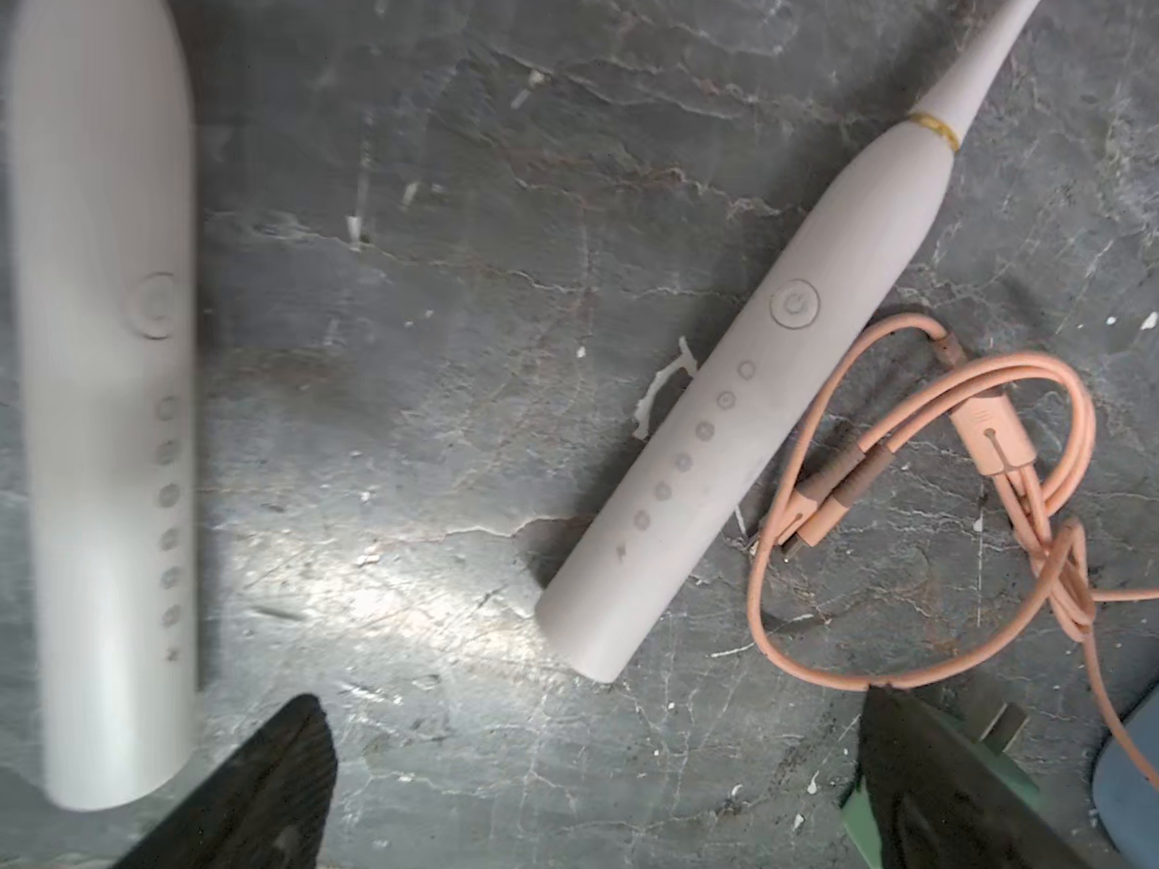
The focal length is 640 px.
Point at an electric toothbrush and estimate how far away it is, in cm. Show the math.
Pixel: (753, 401)
Edge pixels: (810, 212), (900, 275)
Size in the image = √((900 − 810)² + (275 − 212)²) = 110 px
Actual size ≈ 2.4 cm
Depth = focal length × actual size / size in the image = 640 × 2.4 / 110 = 14.0 cm
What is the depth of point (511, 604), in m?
0.159
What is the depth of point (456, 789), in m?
0.169
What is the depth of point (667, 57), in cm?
13.6
